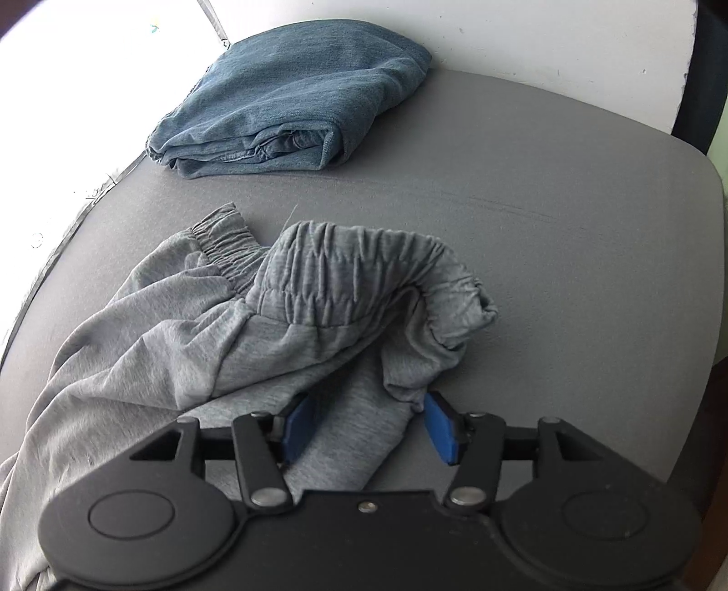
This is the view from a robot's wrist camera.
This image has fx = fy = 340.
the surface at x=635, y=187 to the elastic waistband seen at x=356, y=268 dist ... 24.5 cm
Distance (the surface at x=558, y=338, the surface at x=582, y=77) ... 28.8 cm
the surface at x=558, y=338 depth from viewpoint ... 16.6 cm
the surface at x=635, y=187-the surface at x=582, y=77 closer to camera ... The surface at x=635, y=187
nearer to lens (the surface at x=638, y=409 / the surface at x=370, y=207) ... The surface at x=638, y=409
